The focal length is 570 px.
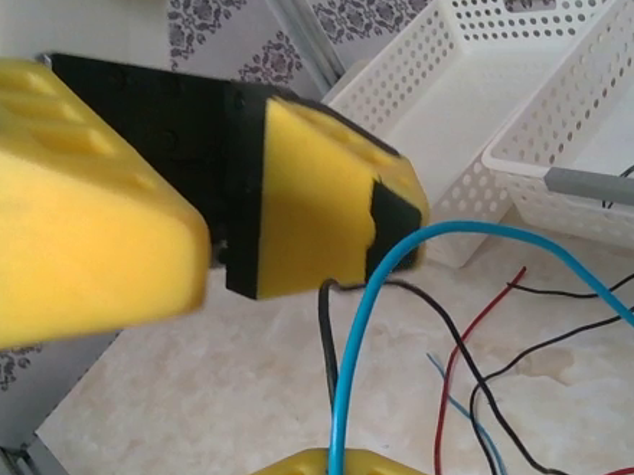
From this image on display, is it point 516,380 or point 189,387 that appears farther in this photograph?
point 189,387

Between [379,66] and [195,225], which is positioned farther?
[379,66]

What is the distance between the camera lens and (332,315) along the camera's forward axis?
53.2 cm

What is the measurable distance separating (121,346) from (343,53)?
0.56 meters

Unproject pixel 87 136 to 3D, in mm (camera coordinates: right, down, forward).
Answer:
(-38, -17, 96)

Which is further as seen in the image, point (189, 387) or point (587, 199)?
point (189, 387)

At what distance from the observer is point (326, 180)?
0.14 m

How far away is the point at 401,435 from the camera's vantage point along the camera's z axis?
40.3 centimetres

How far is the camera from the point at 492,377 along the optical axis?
0.40m

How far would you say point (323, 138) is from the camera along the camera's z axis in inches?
5.66

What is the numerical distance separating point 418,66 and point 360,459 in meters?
0.69

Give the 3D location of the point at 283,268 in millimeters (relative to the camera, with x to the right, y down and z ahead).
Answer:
(-9, 9, 158)

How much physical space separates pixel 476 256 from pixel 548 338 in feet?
0.36

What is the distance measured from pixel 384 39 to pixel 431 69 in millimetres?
157

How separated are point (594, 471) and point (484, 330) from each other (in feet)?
0.44

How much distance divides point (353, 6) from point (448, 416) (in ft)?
2.12

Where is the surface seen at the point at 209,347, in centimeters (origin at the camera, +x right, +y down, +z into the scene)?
(-11.4, 11.7, 60.1)

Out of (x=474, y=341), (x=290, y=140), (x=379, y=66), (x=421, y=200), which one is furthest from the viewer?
(x=379, y=66)

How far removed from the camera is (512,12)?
65.1 centimetres

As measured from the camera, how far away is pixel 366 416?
0.43 m

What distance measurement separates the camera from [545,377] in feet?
1.23

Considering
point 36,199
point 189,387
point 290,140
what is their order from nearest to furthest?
1. point 36,199
2. point 290,140
3. point 189,387

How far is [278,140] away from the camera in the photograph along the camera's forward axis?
15.6 centimetres
